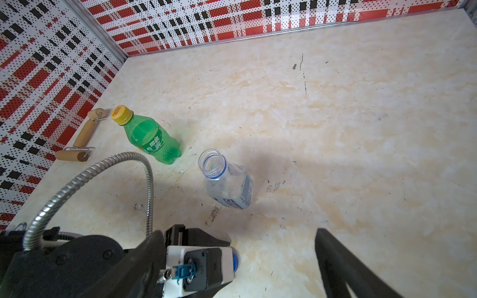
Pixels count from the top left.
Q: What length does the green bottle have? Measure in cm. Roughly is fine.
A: 16 cm.
